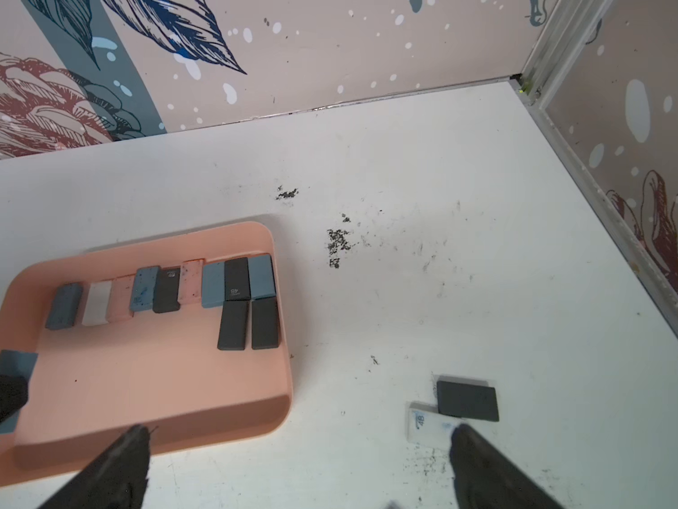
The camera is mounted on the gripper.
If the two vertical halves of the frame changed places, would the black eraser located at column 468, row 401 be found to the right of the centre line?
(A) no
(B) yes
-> (A) no
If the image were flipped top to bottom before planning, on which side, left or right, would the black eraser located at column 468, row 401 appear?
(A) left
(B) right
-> (B) right
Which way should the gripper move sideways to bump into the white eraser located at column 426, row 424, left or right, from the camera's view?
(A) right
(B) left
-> (A) right
